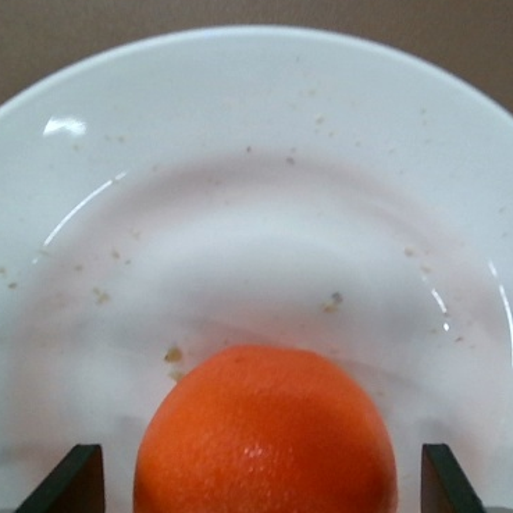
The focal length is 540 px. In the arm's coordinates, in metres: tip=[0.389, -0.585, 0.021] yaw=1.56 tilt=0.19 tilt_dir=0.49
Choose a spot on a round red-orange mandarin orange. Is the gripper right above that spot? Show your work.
Round red-orange mandarin orange: at (266, 462)
Spot straight below the gripper: (263, 455)
Offset right in the image ≈ 0.000 m
Offset up in the image ≈ 0.024 m
Image right, in the arm's axes = (cos(yaw), sin(yaw)) = (cos(1.56), sin(1.56)) = (0.011, 1.000)
Image up, in the arm's axes = (-sin(yaw), cos(yaw)) = (-1.000, 0.011)
Move = offset right · image right + offset up · image up = 0.000 · (0.011, 1.000) + 0.024 · (-1.000, 0.011) = (-0.024, 0.000) m
Goal = tip + move = (0.389, -0.585) + (-0.024, 0.000) = (0.365, -0.585) m
Length of the move = √((-0.024)² + 0.000²) = 0.024 m
Lined up (within 0.02 m)? 0.024 ≥ 0.02, so no
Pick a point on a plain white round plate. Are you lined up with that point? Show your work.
Plain white round plate: at (15, 260)
Spot straight below the gripper: (263, 455)
Offset right in the image ≈ -0.069 m
Offset up in the image ≈ 0.062 m
Image right, in the arm's axes = (cos(yaw), sin(yaw)) = (cos(1.56), sin(1.56)) = (0.011, 1.000)
Image up, in the arm's axes = (-sin(yaw), cos(yaw)) = (-1.000, 0.011)
Move = offset right · image right + offset up · image up = -0.069 · (0.011, 1.000) + 0.062 · (-1.000, 0.011) = (-0.063, -0.068) m
Goal = tip + move = (0.389, -0.585) + (-0.063, -0.068) = (0.326, -0.653) m
Length of the move = √((-0.063)² + (-0.068)²) = 0.093 m
Lined up (within 0.02 m)? 0.093 ≥ 0.02, so no
